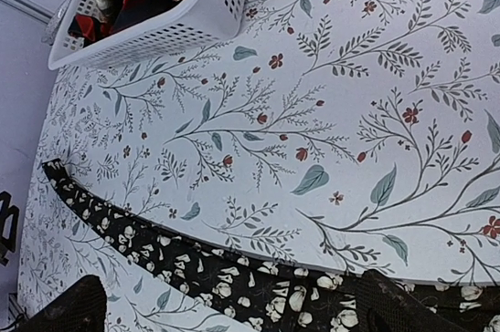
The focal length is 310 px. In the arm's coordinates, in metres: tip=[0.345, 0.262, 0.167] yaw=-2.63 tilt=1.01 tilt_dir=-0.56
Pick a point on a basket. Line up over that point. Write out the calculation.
Basket: at (207, 15)
Spot straight below the gripper: (353, 262)
Offset right in the picture ≈ -0.082 m
Offset up in the picture ≈ 0.226 m
Picture right, in the arm's axes = (cos(yaw), sin(yaw)) = (cos(-2.63), sin(-2.63)) = (-0.872, -0.490)
Picture up, in the arm's axes = (-sin(yaw), cos(yaw)) = (0.490, -0.872)
Move = offset right × picture right + offset up × picture up = -0.082 × (-0.872, -0.490) + 0.226 × (0.490, -0.872) = (0.182, -0.157) m
Goal = tip + move = (0.345, 0.262) + (0.182, -0.157) = (0.527, 0.105) m
Length of the move = √(0.182² + (-0.157)²) = 0.240 m
Lined up to begin with (within 0.02 m)? 0.240 ≥ 0.02, so no
